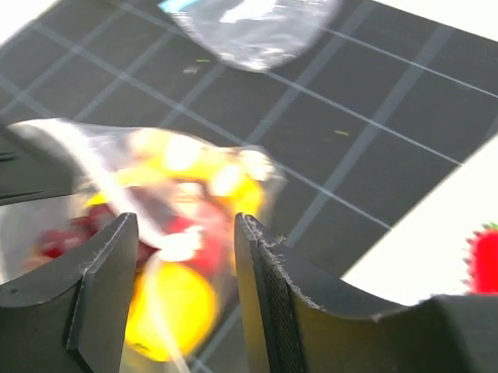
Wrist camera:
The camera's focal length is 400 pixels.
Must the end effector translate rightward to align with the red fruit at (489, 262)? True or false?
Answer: true
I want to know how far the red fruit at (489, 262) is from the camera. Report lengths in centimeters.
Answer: 35.1
